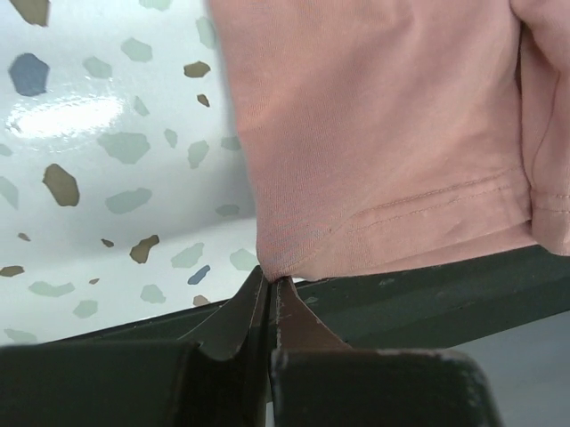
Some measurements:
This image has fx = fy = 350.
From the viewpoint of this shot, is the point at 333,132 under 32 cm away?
yes

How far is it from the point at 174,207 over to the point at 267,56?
approx. 8.3 cm

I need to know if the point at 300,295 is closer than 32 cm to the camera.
yes

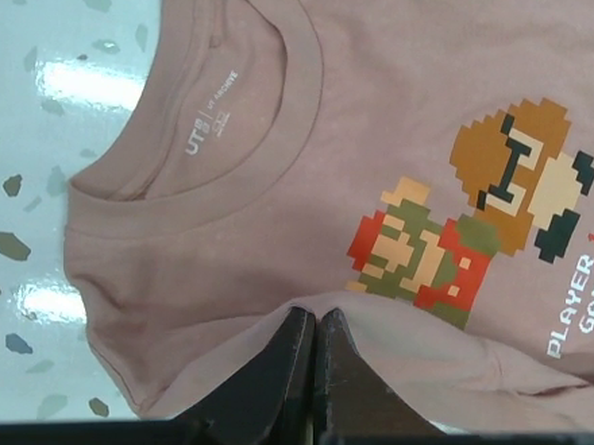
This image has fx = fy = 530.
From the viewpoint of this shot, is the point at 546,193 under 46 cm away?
yes

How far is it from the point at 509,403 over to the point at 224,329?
approx. 20.6 cm

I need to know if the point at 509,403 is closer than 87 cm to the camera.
yes

